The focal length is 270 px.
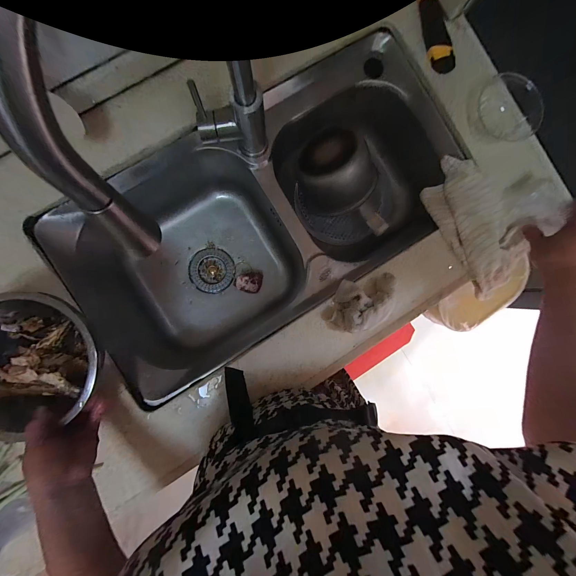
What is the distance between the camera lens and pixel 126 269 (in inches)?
22.58

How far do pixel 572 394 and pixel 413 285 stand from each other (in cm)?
24.1

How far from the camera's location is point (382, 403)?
131.3cm

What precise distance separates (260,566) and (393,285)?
39.1 cm

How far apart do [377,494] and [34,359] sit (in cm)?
46.3

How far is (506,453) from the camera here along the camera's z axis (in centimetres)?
19.4

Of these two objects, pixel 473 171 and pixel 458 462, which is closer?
pixel 458 462

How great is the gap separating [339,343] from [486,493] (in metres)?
0.315

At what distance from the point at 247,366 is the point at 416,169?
1.802 ft

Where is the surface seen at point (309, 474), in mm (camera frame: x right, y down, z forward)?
(14, 119, 170)

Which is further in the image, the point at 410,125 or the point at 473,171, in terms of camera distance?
the point at 410,125

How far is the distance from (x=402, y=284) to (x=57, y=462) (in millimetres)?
554

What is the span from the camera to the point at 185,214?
610 mm

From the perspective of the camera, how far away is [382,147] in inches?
24.67

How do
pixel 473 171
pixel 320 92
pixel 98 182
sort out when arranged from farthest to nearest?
1. pixel 320 92
2. pixel 473 171
3. pixel 98 182

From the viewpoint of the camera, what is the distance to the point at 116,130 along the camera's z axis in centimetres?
43.0

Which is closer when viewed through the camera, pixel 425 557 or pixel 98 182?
pixel 425 557

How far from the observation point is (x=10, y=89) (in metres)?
0.123

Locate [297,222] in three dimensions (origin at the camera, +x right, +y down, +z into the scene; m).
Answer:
(0.018, -0.129, 0.520)

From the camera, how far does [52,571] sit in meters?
0.286

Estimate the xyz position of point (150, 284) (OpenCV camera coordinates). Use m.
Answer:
(-0.315, -0.008, 0.611)

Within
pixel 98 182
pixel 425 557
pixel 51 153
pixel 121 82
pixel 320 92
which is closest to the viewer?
pixel 425 557

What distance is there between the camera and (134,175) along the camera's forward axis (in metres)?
0.460
